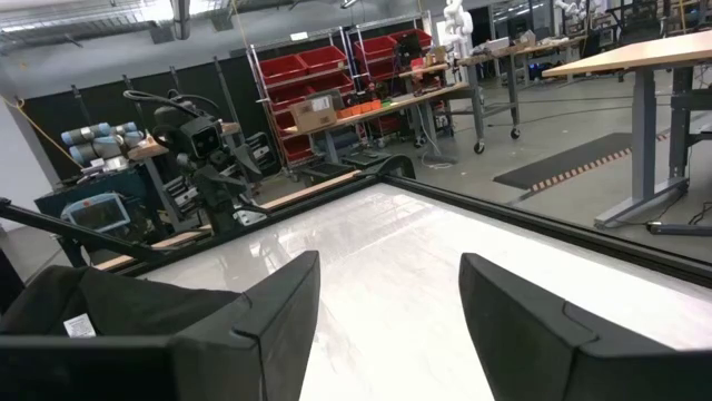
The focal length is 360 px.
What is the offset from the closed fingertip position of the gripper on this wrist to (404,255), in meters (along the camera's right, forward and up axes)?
(0.056, 0.404, -0.058)

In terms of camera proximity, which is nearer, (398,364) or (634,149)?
(398,364)

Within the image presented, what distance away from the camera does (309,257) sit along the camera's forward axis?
0.10 metres

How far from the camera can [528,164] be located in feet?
8.87

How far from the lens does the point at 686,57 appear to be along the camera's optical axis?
4.277 feet

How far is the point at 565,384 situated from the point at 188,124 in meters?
0.58

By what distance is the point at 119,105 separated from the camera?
3.46 meters

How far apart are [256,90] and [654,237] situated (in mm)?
3358

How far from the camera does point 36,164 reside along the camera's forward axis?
11.547ft

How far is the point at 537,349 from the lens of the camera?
68 mm

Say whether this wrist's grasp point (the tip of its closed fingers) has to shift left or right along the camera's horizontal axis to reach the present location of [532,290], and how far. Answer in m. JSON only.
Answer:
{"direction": "right", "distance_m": 0.028}

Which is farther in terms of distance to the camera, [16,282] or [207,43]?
[207,43]

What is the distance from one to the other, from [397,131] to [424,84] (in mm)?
841

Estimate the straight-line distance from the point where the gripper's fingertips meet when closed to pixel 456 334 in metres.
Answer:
0.28

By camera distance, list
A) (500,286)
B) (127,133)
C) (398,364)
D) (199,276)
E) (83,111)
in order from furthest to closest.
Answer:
(83,111)
(127,133)
(199,276)
(398,364)
(500,286)

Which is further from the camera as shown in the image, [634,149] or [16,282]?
[634,149]

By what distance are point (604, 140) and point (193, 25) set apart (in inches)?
161.36

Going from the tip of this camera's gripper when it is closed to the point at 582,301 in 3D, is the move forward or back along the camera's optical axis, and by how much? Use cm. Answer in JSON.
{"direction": "forward", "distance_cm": 23.4}

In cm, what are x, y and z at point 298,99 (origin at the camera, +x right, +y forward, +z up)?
(-58.6, 357.0, 101.6)

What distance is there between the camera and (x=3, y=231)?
384.9cm

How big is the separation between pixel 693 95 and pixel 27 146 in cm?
512.1

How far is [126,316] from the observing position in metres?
0.45

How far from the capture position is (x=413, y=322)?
0.38m

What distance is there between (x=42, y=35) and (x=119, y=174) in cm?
234.8

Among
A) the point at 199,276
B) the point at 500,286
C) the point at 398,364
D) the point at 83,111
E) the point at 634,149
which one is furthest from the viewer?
the point at 83,111

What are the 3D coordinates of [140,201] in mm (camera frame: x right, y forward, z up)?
(-1484, 2443, 8)

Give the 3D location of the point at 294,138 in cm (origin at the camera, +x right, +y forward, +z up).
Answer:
(-61.5, 349.0, 61.5)
